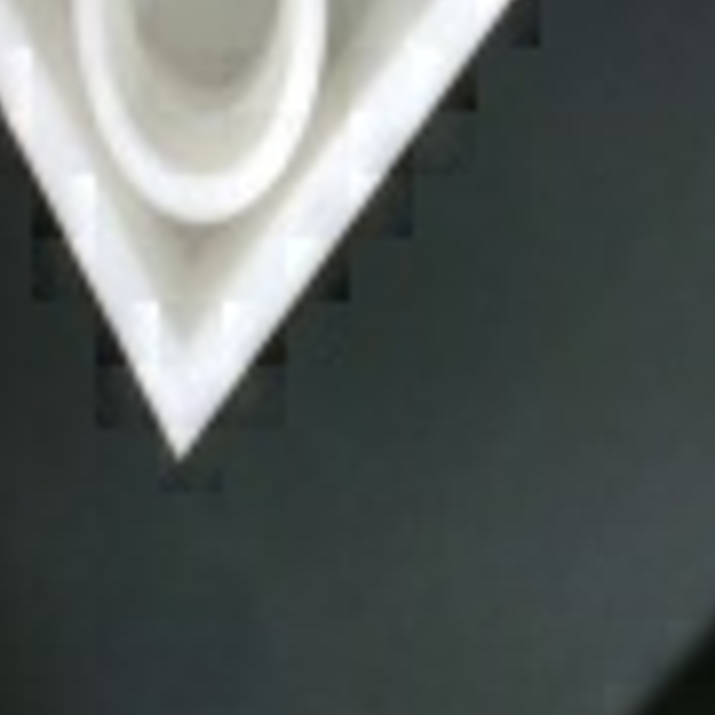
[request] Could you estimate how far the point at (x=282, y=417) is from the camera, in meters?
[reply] 0.203 m
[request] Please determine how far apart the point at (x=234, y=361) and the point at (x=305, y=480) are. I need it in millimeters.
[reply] 29 mm
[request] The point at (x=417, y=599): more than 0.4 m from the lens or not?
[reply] no
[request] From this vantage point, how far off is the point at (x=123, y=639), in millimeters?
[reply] 208 mm
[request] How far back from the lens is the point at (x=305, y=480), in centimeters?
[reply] 20.5 cm
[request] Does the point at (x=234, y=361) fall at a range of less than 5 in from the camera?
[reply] no
